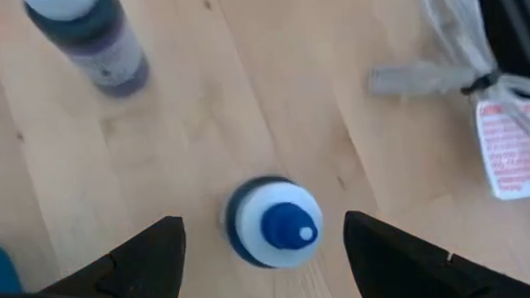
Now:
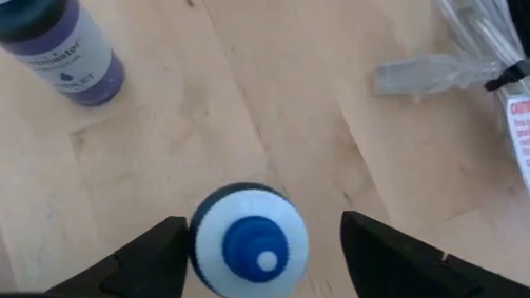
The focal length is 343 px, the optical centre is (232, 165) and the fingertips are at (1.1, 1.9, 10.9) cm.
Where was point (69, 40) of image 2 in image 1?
[115, 45]
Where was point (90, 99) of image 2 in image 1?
[119, 91]
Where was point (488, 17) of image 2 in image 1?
[466, 32]
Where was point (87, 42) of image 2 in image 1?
[128, 45]
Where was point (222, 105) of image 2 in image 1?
[236, 99]
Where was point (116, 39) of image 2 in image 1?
[141, 36]
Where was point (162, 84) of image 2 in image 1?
[183, 79]
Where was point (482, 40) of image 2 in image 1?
[459, 52]
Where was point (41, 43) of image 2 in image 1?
[94, 48]
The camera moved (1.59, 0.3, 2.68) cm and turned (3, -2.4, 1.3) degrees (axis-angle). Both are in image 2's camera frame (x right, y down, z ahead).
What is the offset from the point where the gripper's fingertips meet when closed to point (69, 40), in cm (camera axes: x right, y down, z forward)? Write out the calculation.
Same point in image 1: (115, 45)
Lens distortion: small
Without the rotation = (115, 45) rotated by (-3, 2.4, -1.3) degrees = (130, 69)
Parallax in x = 130 − 69 = 61 px
Pixels from centre = 130 − 232 = -102 px
Depth = (focal length × move right − pixels from centre × move ahead) ÷ parallax = (343 × 1.59 − (-102) × 2.68) ÷ 61 = (545.37 − (-273.36)) ÷ 61 = 818.73 ÷ 61 = 13.4 cm
Right of the camera = (x − centre x) × depth ÷ focal length = (69 − 232) × 13.4 ÷ 343 = -6.4 cm
Down from the camera = (y − centre y) × depth ÷ focal length = (40 − 165) × 13.4 ÷ 343 = -4.9 cm
Offset = (right, down, depth) − fingertips = (-6.4, -4.9, 13.4) − (1.1, 1.9, 10.9) = (-7.5, -6.8, 2.5) cm
Between the fingers? no
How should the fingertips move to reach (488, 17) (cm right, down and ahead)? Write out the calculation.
Same point in image 1: (466, 32)
Lens distortion: small
Without the rotation = (466, 32) rotated by (-3, 2.4, -1.3) degrees = (480, 43)
Parallax in y = 43 − 17 = 26 px
Pixels from centre = 43 − 165 = -122 px
Depth = (focal length × move down − pixels from centre × move ahead) ÷ parallax = (343 × 0.3 − (-122) × 2.68) ÷ 26 = (102.9 − (-326.96)) ÷ 26 = 429.86 ÷ 26 = 16.5 cm
Right of the camera ≈ 12.5 cm
Down from the camera ≈ -7.2 cm
Offset = (right, down, depth) − fingertips = (12.5, -7.2, 16.5) − (1.1, 1.9, 10.9) = (11.4, -9.1, 5.6) cm
Between the fingers? no
